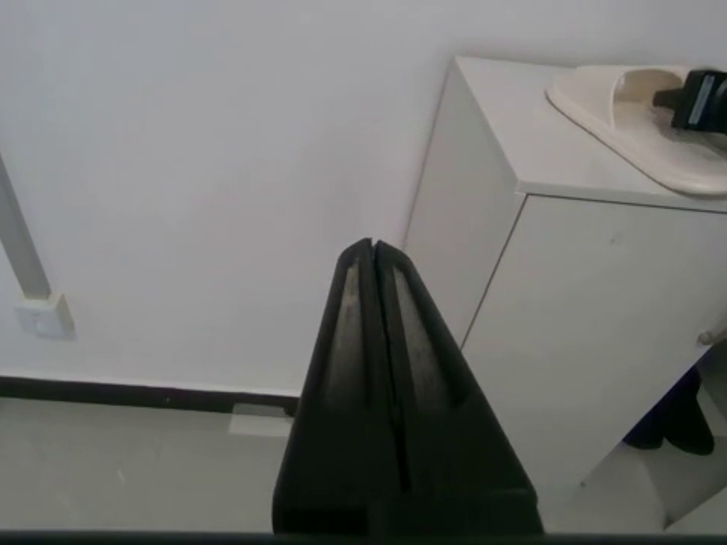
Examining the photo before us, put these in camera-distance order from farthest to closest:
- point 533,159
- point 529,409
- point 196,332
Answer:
1. point 196,332
2. point 529,409
3. point 533,159

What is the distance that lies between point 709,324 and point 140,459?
96.3 centimetres

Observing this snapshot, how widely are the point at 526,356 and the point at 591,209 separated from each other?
0.180 metres

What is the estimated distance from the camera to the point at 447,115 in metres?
0.594

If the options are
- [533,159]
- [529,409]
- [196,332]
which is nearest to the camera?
[533,159]

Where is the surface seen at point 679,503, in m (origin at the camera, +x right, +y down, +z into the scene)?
(0.542, 0.398, 0.866)

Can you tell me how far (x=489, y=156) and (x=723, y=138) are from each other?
209 mm

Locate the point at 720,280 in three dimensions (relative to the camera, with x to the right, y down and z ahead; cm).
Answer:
(32.4, 0.8, 46.4)

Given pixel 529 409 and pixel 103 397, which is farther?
pixel 103 397

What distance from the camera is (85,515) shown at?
0.866 meters

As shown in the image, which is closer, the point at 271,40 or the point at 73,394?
the point at 271,40

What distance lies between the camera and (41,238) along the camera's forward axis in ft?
2.432

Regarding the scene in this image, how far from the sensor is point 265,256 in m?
0.791

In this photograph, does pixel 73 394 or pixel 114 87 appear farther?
pixel 73 394

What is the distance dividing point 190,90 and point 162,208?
19.1cm

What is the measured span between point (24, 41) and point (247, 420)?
78.2 cm

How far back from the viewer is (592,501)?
0.929 meters

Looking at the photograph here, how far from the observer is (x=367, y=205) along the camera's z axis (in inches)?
29.03

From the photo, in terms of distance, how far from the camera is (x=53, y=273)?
78.6cm

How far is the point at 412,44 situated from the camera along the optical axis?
0.604m

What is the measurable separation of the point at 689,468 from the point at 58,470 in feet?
3.762

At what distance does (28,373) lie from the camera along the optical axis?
37.22 inches

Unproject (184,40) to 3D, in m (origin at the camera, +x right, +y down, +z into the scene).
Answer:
(-0.217, -0.280, 0.579)
